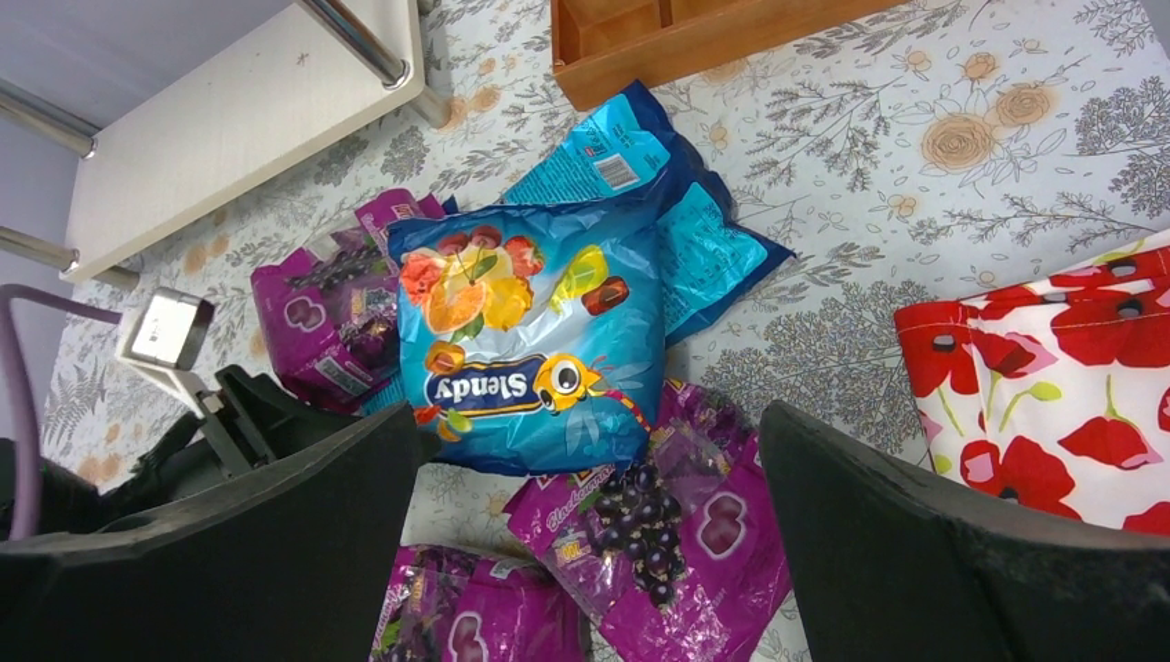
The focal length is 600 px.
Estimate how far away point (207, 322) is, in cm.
34.9
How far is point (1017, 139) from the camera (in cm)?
36.0
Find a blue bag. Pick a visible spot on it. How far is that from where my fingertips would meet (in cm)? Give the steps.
Where the fingertips would meet: at (587, 411), depth ≈ 14.9 cm
Blue bag: at (531, 338), depth ≈ 35.4 cm
Ahead = object depth - fingertip depth = 35.4 - 14.9 = 20.5 cm
Right of the fingertips ≈ -3.4 cm
Down from the fingertips ≈ -1.8 cm
Distance = √(ahead² + right² + down²) = √(20.5² + (-3.4)² + (-1.8)²) = 20.9 cm
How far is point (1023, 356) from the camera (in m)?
0.303
